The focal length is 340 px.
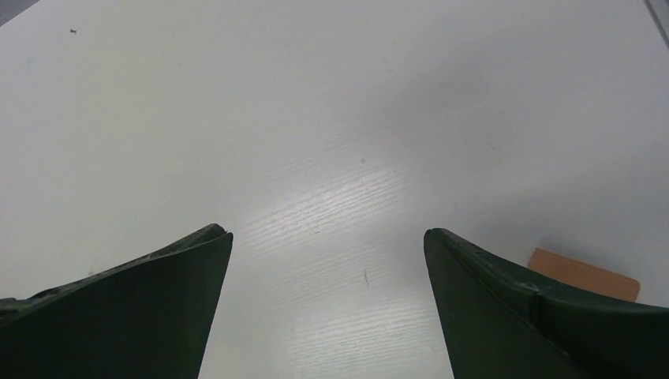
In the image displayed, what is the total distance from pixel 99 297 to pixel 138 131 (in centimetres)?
40.5

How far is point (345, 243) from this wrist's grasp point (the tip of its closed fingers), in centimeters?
19.3

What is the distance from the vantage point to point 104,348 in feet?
0.217

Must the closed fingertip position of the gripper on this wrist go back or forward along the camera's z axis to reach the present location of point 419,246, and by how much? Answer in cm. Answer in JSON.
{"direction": "forward", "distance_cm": 17.0}

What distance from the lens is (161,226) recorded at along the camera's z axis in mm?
398

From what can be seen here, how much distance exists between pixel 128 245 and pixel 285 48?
29.8cm

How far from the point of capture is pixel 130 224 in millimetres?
410

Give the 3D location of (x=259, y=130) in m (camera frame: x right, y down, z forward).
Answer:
(-0.078, -0.062, 0.368)

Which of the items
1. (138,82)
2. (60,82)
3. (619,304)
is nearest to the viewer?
(619,304)

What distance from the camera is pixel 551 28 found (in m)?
0.298

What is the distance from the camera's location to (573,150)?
0.946 feet

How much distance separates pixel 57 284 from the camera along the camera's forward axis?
43.8 cm

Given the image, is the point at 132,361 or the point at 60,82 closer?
the point at 132,361

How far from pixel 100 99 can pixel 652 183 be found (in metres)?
0.589

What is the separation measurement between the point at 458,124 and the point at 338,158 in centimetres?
11.8

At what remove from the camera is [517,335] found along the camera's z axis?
75mm

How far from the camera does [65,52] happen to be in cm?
45.2

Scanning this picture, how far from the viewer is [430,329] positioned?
12.35 inches

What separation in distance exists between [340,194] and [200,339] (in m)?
0.237

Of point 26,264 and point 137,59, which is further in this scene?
point 26,264

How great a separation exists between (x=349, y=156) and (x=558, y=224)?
19.4 cm

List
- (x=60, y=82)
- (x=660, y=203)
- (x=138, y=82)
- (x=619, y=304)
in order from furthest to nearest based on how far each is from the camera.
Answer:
1. (x=60, y=82)
2. (x=138, y=82)
3. (x=660, y=203)
4. (x=619, y=304)

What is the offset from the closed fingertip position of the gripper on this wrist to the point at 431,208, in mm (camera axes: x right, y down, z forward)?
(96, 0, 168)

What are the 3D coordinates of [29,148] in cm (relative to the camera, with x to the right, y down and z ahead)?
(-41.5, -5.4, 46.2)

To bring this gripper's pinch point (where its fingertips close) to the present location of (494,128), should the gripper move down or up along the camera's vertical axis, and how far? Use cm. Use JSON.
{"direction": "up", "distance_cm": 7.2}

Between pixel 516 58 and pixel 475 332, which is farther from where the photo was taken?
pixel 516 58

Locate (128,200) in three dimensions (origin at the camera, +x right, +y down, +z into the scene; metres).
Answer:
(-0.247, 0.016, 0.412)
